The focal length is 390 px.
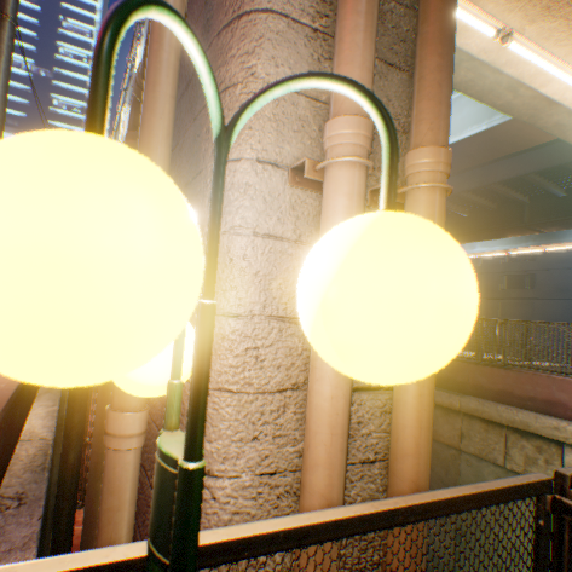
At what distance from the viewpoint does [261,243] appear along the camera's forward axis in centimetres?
197

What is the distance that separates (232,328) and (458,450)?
35.8ft

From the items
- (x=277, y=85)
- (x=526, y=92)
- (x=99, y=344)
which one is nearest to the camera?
(x=99, y=344)

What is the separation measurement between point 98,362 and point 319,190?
75.0 inches

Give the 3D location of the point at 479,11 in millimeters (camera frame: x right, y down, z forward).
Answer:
(2614, -3734, 5472)

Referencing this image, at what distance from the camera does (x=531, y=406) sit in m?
9.39

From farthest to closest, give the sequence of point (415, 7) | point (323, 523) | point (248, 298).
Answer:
point (415, 7) → point (248, 298) → point (323, 523)

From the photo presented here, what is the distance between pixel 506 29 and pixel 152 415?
22.6 feet

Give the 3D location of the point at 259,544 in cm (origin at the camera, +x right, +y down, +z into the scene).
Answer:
(-9, 82, 121)

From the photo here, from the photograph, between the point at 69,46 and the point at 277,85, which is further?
the point at 69,46

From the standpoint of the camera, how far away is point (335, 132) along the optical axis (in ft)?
5.94

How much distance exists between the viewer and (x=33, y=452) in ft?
13.6

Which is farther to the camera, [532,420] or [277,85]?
[532,420]

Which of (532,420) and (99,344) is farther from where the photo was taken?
(532,420)

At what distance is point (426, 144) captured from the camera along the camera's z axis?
2.08 metres

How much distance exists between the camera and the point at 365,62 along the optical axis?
184 centimetres

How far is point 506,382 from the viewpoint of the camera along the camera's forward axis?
997cm

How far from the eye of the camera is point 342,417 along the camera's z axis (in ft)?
5.66

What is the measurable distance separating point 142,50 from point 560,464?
56.3ft

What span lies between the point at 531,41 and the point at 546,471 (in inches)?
332

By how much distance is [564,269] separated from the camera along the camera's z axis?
130 feet

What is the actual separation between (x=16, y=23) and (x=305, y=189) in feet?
17.4

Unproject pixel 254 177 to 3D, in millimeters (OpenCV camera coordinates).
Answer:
(-166, -554, 1972)
